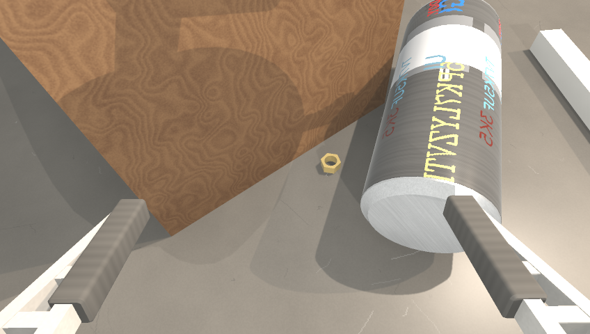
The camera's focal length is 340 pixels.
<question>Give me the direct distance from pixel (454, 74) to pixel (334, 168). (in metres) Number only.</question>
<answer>0.07</answer>
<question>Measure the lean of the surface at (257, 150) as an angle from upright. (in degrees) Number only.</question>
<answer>0</answer>
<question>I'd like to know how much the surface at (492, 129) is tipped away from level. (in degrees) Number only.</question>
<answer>41</answer>
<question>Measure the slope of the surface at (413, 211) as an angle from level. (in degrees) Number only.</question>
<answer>90</answer>
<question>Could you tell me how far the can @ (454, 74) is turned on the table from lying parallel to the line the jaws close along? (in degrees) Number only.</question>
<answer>71</answer>
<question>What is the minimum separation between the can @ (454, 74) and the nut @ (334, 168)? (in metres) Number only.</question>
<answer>0.02</answer>
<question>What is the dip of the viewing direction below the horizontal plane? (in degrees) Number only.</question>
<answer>54</answer>
